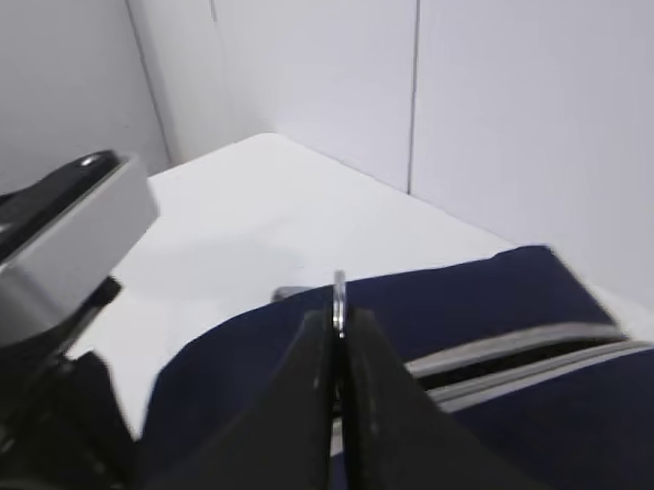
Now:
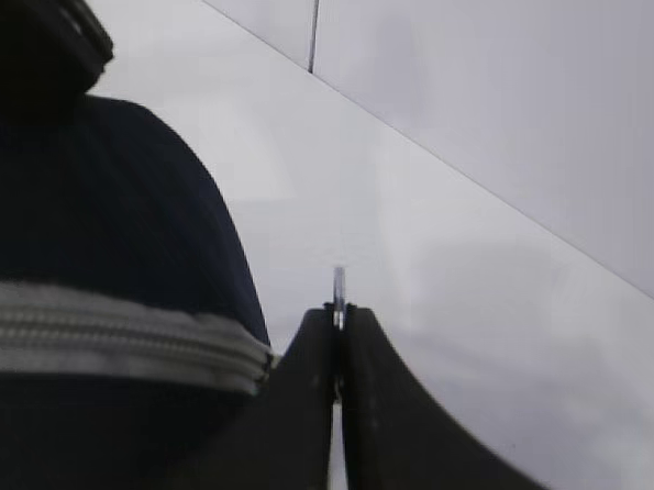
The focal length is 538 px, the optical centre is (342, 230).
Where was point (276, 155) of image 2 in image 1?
[397, 259]
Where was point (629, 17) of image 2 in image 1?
[652, 129]
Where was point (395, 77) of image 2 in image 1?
[480, 189]
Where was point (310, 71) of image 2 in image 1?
[409, 192]
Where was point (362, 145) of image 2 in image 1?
[462, 243]
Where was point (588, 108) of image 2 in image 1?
[638, 194]
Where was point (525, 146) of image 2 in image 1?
[596, 228]
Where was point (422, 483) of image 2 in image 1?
on the gripper
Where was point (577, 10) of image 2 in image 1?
[613, 129]
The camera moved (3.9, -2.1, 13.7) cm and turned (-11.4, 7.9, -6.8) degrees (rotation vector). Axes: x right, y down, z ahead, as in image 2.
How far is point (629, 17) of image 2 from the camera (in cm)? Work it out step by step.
In image 1: (652, 129)
Lens distortion: small
With the camera's turn undone = (652, 129) rotated by (11.4, -7.9, 6.8) degrees = (588, 57)
Shift in x = 588 - 629 = -41 px
Pixels from centre = 588 - 342 = 246 px
Depth = (focal length × move right - pixels from centre × move ahead) / shift = (538 × 3.9 - 246 × 13.7) / (-41) = (2098.2 - 3370.2) / (-41) = -1272 / (-41) = 31.0 cm
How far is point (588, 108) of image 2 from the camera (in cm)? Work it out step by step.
In image 1: (638, 194)
Lens distortion: small
With the camera's turn undone = (638, 194) rotated by (11.4, -7.9, 6.8) degrees = (562, 120)
Shift in x = 562 - 588 = -26 px
Pixels from centre = 562 - 342 = 220 px
Depth = (focal length × move right - pixels from centre × move ahead) / shift = (538 × 3.9 - 220 × 13.7) / (-26) = (2098.2 - 3014) / (-26) = -915.8 / (-26) = 35.2 cm
